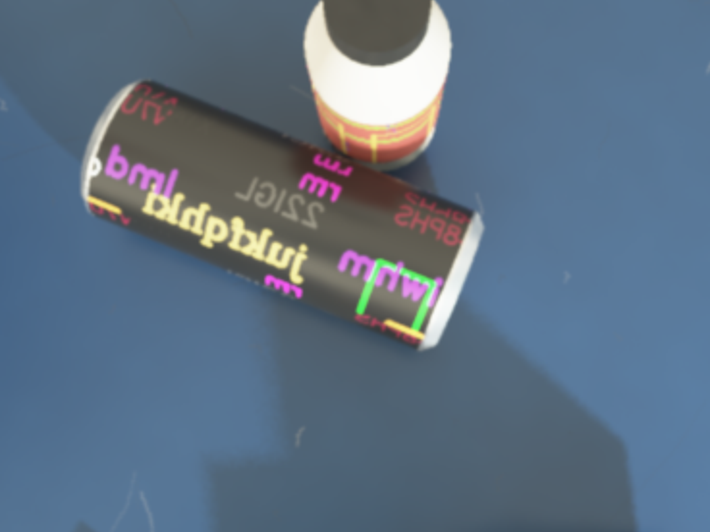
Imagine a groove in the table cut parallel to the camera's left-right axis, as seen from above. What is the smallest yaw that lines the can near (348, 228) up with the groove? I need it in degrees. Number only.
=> 23
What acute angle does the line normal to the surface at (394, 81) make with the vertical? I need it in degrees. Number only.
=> 69
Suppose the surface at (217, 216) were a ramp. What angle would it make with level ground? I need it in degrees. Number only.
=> 28
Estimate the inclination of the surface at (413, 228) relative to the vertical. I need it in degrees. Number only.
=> 70
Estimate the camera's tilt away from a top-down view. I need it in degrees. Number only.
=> 7
